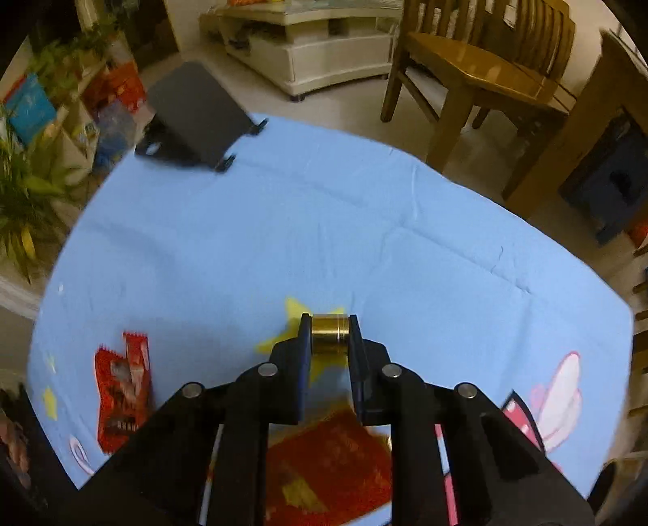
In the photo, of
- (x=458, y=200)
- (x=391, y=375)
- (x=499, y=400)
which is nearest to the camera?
(x=391, y=375)

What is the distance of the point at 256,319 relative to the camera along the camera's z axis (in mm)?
133

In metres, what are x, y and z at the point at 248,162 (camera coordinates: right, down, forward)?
(-0.063, -0.078, 0.181)

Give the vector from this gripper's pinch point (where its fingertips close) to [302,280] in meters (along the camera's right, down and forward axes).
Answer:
(-0.015, -0.025, 0.013)

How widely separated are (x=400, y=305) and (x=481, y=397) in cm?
7.7

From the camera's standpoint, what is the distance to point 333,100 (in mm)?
930

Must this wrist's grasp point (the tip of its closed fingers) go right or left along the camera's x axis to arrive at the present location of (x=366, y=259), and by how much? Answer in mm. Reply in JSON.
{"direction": "right", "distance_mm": 22}

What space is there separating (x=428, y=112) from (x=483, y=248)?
21.97 inches

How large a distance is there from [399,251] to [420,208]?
3.8cm

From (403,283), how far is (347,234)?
0.046 meters

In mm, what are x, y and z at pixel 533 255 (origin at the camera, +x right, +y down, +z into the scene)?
(158, -3, 143)

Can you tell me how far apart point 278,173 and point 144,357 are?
0.518 ft

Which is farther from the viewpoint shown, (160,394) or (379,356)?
(160,394)

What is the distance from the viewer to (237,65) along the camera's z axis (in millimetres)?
1178

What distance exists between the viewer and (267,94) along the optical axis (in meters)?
0.976

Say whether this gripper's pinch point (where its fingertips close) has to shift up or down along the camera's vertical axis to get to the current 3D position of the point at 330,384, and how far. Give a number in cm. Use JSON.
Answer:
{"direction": "down", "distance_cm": 2.9}

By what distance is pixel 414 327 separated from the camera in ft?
0.425

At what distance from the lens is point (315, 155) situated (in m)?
0.181

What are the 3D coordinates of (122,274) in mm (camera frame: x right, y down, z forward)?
(-159, 11, 144)

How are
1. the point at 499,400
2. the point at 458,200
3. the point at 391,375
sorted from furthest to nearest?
1. the point at 458,200
2. the point at 499,400
3. the point at 391,375

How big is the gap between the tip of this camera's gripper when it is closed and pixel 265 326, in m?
0.035

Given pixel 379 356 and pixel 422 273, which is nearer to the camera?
pixel 379 356

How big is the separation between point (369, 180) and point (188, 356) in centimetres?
16.6

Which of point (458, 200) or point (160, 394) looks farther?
point (458, 200)

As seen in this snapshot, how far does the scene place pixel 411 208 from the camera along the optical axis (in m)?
0.160

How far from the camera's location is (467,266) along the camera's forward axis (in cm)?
14.2

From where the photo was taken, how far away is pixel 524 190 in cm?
53.8
